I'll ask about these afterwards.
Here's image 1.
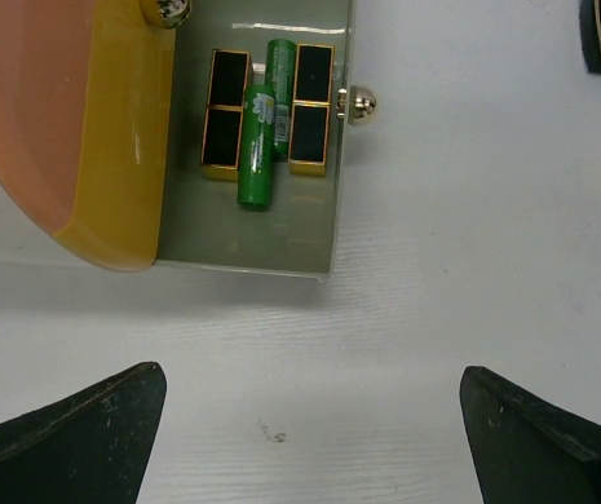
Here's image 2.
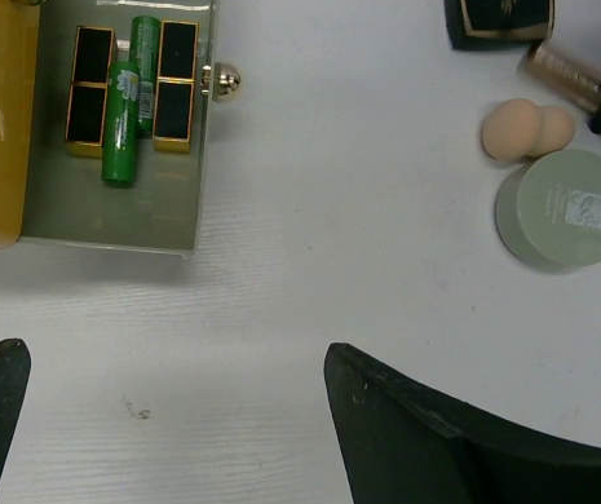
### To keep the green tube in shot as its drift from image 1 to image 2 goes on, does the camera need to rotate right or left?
left

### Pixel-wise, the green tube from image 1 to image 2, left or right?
left

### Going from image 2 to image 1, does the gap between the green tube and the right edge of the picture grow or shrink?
shrink

